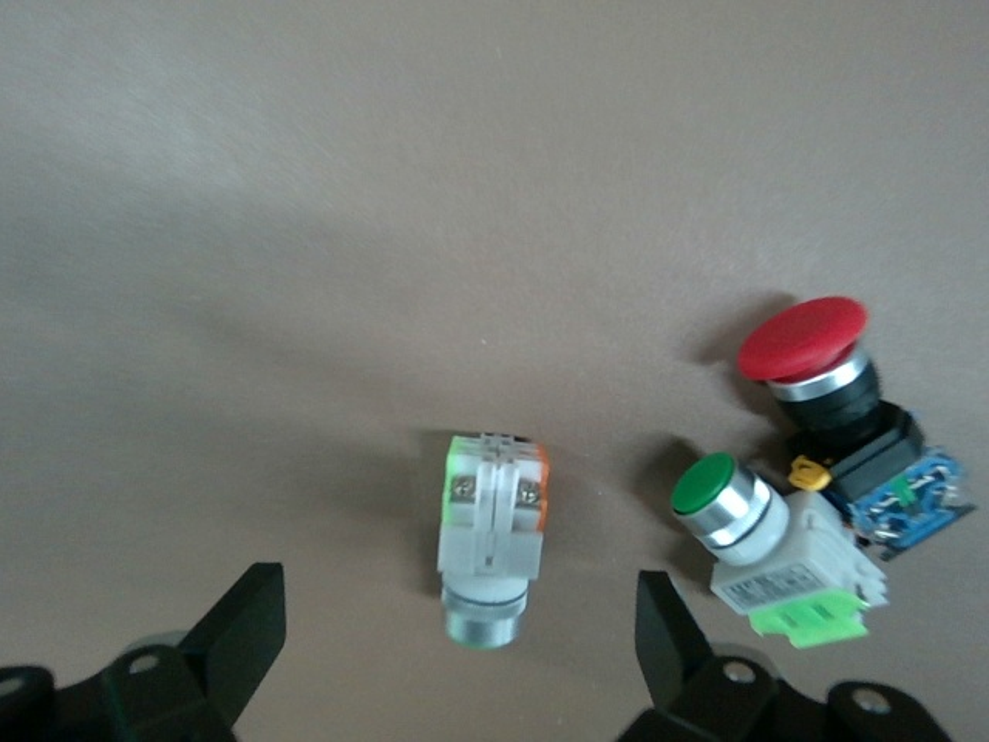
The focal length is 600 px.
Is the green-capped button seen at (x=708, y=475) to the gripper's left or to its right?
right

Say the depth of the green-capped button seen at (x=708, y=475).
0.184m

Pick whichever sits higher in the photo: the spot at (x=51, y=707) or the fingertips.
the fingertips

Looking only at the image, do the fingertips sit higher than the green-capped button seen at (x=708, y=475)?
no

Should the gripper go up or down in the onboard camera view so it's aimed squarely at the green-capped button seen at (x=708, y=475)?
up

